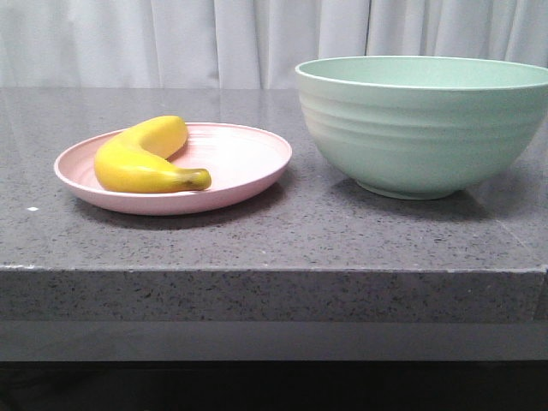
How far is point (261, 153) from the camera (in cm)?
42.3
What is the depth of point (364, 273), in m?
0.252
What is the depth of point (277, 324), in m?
0.291
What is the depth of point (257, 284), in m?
0.255
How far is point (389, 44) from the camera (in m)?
0.808
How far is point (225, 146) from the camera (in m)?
0.449
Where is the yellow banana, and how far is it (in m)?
(136, 160), 0.285 m
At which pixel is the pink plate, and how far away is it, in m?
(242, 158), 0.429 m
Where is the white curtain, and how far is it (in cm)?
(44, 44), 80.5 cm
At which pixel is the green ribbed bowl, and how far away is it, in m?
(401, 128), 0.270 m
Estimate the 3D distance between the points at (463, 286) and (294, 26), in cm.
67.4
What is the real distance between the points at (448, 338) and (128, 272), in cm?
22.1
